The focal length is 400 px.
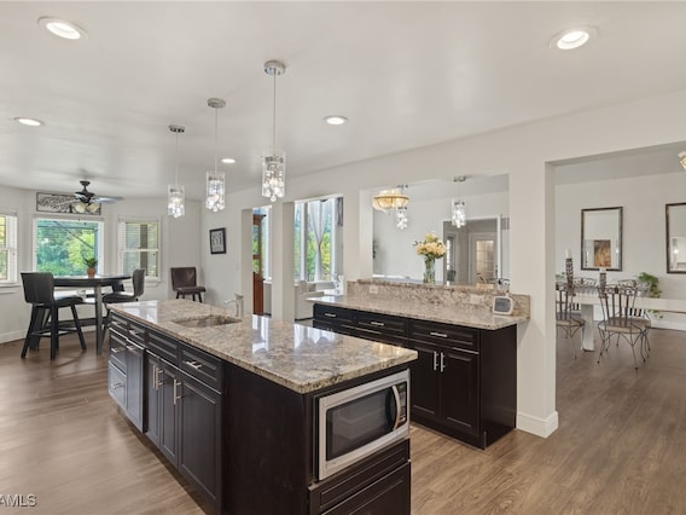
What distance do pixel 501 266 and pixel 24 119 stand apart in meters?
8.01

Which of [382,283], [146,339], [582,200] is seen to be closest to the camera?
[146,339]

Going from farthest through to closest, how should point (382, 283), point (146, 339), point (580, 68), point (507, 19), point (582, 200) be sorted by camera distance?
1. point (582, 200)
2. point (382, 283)
3. point (146, 339)
4. point (580, 68)
5. point (507, 19)

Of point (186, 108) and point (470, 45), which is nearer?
point (470, 45)

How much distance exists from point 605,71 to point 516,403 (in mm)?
2372

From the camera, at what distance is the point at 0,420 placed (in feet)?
10.7

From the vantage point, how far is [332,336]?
2.30 meters

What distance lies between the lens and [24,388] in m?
3.98

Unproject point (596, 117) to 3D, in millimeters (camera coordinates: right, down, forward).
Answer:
(1760, -970, 2811)

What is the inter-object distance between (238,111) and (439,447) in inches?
111

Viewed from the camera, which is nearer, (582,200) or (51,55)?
(51,55)

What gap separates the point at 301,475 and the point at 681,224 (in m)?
7.88

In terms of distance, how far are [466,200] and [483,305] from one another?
5.82m

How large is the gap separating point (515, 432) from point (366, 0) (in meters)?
3.07

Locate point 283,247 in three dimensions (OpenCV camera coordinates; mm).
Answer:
(-832, -141, 5575)

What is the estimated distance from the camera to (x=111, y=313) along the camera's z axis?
350 centimetres

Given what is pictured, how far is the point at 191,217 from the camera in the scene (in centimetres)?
795

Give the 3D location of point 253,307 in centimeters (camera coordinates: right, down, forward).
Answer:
(-174, 97, 774)

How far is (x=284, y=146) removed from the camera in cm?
386

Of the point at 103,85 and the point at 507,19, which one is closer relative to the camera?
the point at 507,19

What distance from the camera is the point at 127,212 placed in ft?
24.1

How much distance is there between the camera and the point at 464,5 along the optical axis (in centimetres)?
167

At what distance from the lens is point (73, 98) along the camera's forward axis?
8.73 ft
